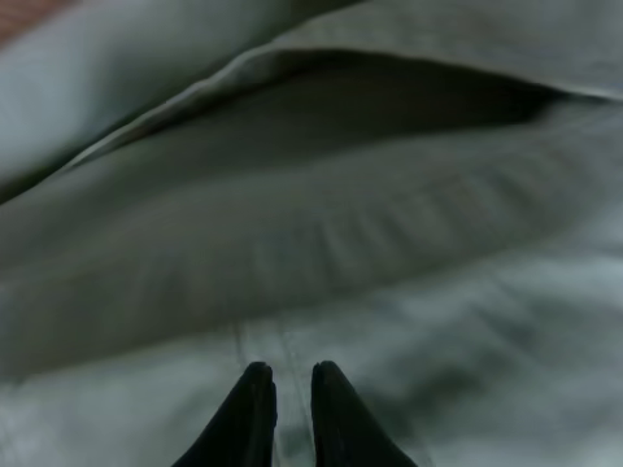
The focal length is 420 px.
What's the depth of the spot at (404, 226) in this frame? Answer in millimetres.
152

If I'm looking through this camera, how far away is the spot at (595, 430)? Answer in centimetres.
19

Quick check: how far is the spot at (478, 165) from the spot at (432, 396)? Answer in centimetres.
9

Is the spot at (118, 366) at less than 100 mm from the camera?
No

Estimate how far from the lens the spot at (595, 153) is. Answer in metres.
0.15

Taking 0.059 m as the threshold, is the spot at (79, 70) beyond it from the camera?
Yes

